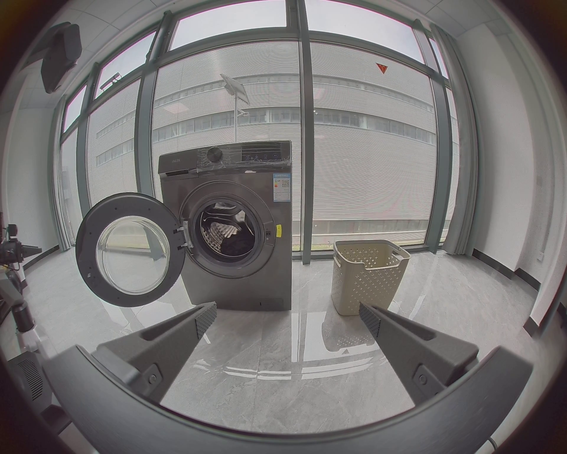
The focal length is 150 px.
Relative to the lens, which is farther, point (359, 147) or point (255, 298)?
point (359, 147)

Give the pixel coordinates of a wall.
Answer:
[509, 177]

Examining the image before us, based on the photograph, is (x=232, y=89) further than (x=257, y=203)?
Yes

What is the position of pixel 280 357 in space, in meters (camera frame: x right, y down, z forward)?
(-0.015, 0.549, 0.528)

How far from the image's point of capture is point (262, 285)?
0.715 m

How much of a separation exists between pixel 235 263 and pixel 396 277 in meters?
0.792

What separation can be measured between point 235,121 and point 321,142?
697 millimetres

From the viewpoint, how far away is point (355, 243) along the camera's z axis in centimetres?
84.8

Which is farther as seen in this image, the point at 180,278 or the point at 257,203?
the point at 180,278

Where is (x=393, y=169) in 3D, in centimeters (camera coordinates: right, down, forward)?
(98.4, -51.5, 115.2)

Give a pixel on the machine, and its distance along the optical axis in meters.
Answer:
[230, 225], 0.652 meters

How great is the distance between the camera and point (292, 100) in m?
1.009

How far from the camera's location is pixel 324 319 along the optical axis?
719 mm

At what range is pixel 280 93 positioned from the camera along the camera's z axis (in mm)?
989

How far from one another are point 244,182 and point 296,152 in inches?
29.48

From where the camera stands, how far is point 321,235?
1333 millimetres

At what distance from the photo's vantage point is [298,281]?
3.443 ft

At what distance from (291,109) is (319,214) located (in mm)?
892

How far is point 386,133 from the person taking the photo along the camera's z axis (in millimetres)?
1048
